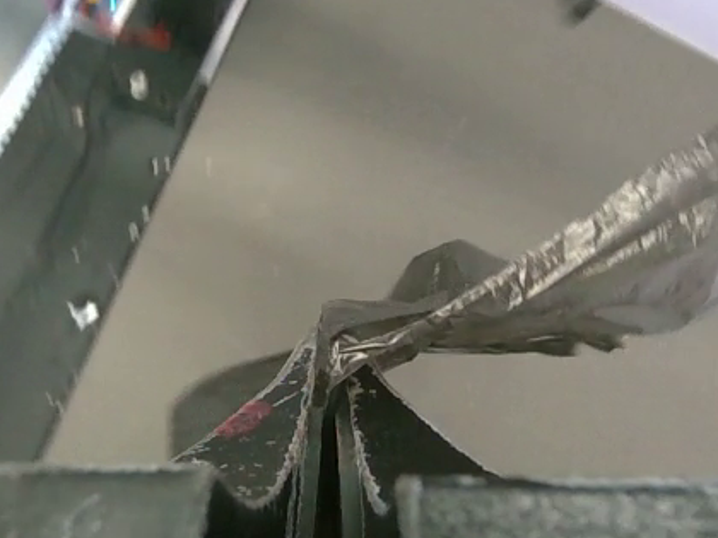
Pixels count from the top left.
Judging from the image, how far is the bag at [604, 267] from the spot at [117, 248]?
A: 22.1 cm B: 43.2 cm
B
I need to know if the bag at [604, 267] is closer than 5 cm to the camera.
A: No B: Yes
A
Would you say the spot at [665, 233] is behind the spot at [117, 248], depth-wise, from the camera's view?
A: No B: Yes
A
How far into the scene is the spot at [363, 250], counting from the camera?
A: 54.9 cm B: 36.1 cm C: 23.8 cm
A
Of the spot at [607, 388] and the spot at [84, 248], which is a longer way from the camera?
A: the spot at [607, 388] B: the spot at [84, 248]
A
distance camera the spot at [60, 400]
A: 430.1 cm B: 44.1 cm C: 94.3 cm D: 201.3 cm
B
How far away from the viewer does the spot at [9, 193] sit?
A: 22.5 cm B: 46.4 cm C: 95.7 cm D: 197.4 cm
B
